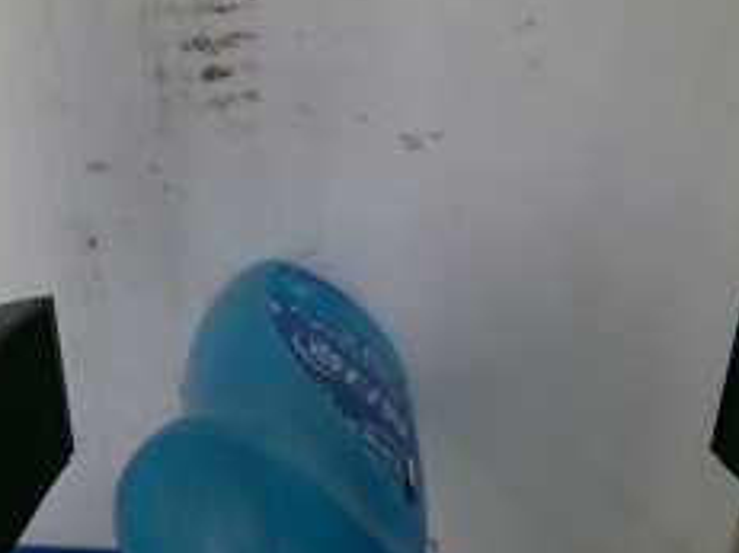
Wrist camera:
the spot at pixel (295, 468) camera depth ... 15 cm
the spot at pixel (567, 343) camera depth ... 31 cm
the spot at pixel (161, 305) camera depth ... 30 cm
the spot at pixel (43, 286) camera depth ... 30 cm
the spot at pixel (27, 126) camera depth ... 28 cm
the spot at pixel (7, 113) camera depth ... 28 cm
